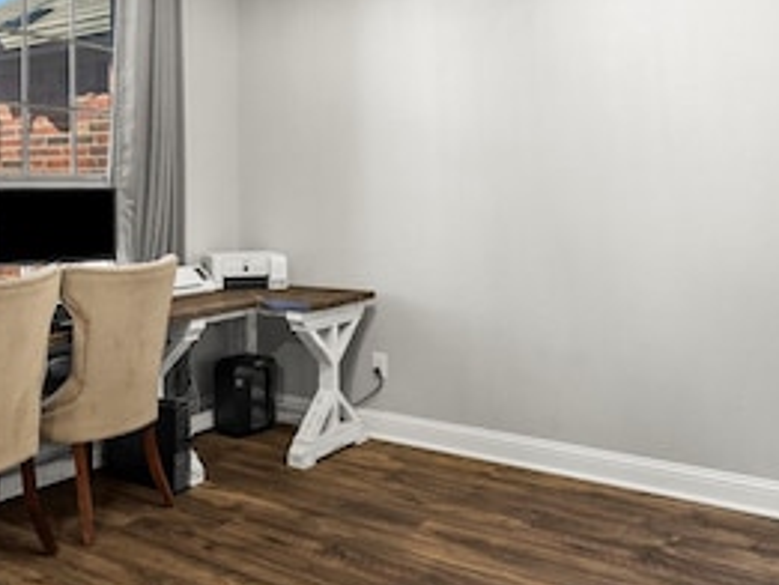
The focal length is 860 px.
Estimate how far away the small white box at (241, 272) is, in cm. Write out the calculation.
Endpoints: (205, 268), (288, 268)
True size ≈ 40.7 cm
Size in the image = 288 − 205 = 83 px
Depth = focal length × true size / size in the image = 860 × 40.7 / 83 = 421.7 cm
